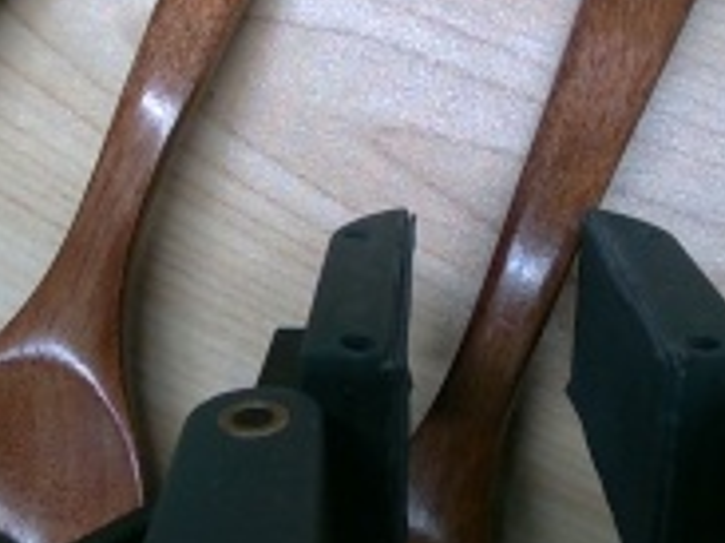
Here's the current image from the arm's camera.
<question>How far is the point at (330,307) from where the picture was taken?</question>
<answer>7.8 centimetres</answer>
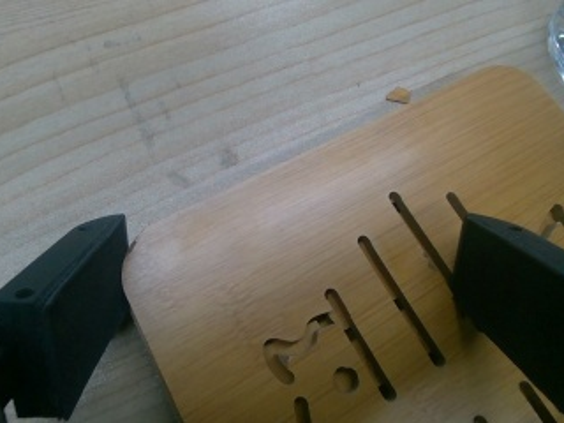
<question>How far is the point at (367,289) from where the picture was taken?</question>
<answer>8.7 centimetres</answer>
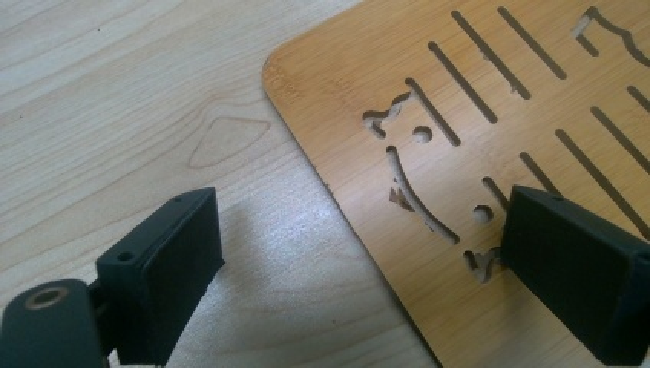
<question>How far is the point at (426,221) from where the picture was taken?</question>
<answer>10.3 centimetres</answer>
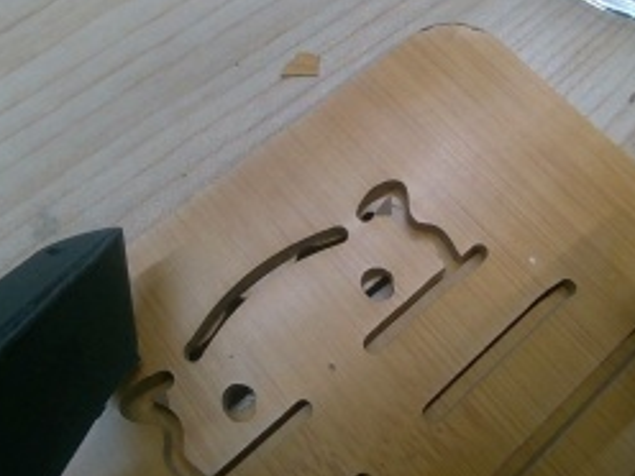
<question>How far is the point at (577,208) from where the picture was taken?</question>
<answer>10.3 centimetres</answer>
